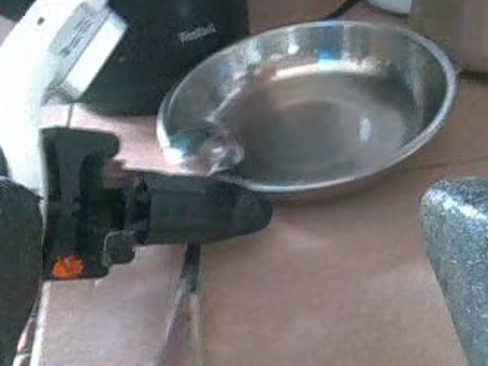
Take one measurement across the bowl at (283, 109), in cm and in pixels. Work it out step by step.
Real size ≈ 16.0 cm
Edges: (159, 109), (451, 109)
Size in pixels = 451 - 159 = 292 px
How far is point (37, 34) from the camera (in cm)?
23.1
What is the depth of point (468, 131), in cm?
34.9
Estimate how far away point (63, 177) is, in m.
0.23
